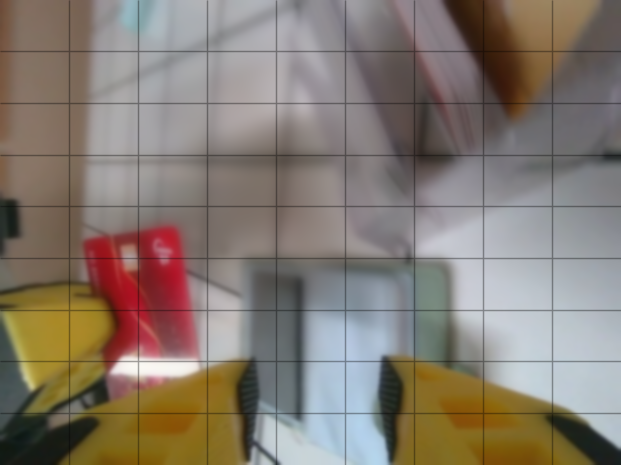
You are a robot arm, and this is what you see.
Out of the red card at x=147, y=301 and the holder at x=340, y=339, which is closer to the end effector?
the red card

